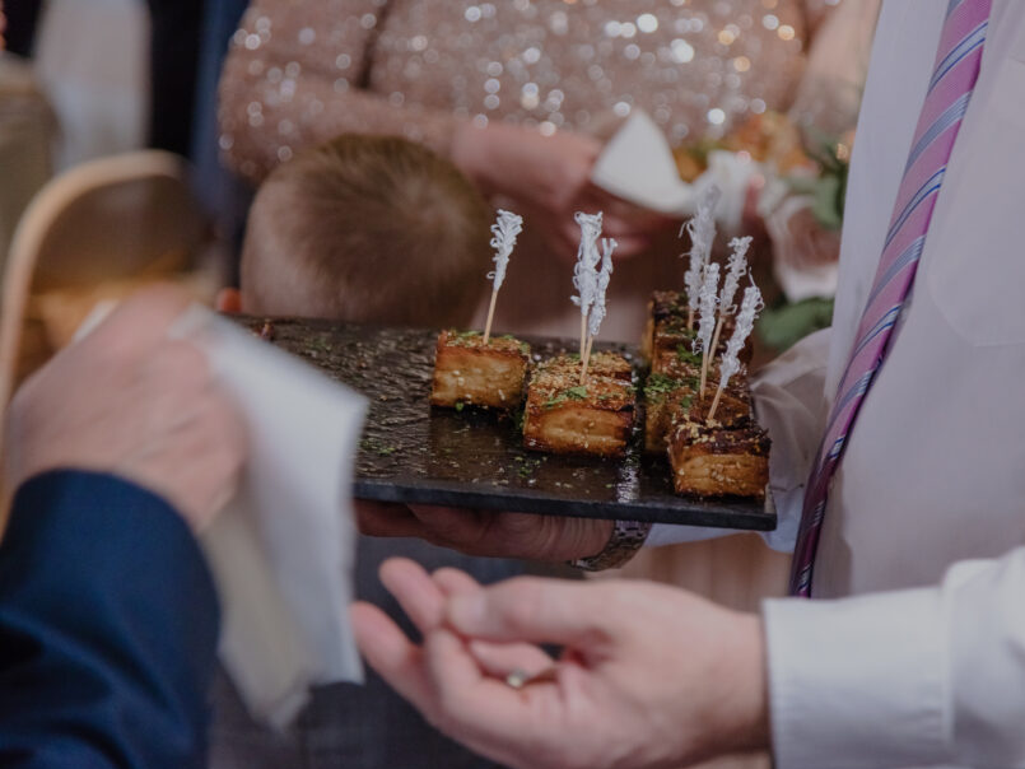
Hey, which is nearer the camera, the shirt breast pocket or the dark slate serving board? Answer: shirt breast pocket
Hey, which is nearer the camera, the white decorative pick seen at (x=586, y=271) or the shirt cuff? Answer: shirt cuff
Quick check: the shirt cuff wider than 3 cm? Answer: Yes
How wide is the white decorative pick seen at (x=586, y=271), so I know how far to open the claw in cm? Number only. Answer: 1.0
Between the shirt breast pocket seen at (x=1015, y=213) and the dark slate serving board seen at (x=480, y=439), how far is it in cm? Number only. Answer: 31.6
The dark slate serving board — how long is it in cm? Number only. Answer: 29.6
